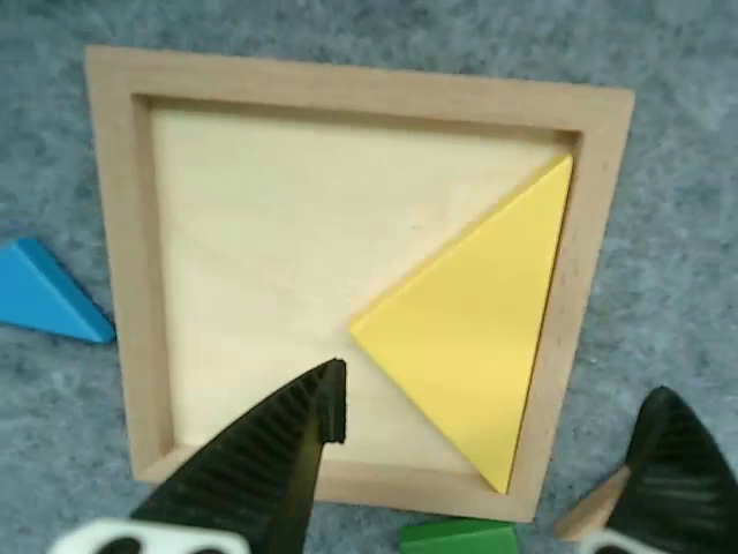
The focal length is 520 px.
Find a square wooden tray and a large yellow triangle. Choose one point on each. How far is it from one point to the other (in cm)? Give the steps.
Square wooden tray: at (346, 82), depth ~ 11.5 cm
Large yellow triangle: at (479, 334), depth ~ 13.4 cm
Gap across the image ~ 6.6 cm
Depth gap = 13.4 - 11.5 = 1.9 cm
Straight-line distance = sqrt(gap across the image**2 + depth gap**2) = sqrt(6.6**2 + 1.9**2) = 6.9 cm
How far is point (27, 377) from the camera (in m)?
0.159
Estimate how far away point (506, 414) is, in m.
0.142
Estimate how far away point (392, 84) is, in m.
0.114
